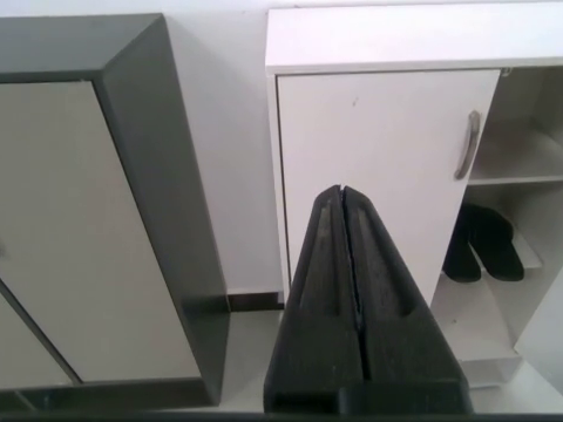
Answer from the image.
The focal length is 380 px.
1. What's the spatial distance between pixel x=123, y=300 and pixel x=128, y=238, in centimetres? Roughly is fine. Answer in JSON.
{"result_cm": 15}
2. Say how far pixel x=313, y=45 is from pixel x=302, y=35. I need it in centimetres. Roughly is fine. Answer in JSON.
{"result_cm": 5}
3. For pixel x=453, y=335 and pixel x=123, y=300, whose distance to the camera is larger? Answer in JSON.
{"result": "pixel x=453, y=335"}
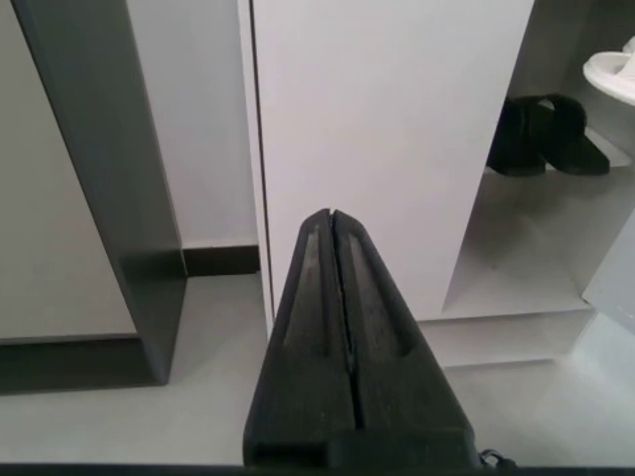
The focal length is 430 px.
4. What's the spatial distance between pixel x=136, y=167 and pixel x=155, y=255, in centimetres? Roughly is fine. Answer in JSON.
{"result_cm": 16}
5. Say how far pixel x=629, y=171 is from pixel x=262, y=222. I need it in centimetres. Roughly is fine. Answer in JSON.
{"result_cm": 51}
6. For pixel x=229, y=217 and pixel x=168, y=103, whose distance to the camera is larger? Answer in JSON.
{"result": "pixel x=229, y=217"}
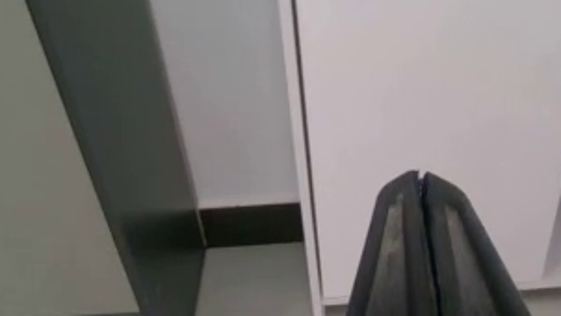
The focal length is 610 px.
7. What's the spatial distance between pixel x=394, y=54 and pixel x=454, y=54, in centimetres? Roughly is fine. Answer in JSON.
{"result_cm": 5}
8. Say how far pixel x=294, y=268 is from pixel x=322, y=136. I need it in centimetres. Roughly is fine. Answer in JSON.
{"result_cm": 40}
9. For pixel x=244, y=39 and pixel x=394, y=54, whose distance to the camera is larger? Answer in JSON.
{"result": "pixel x=244, y=39"}
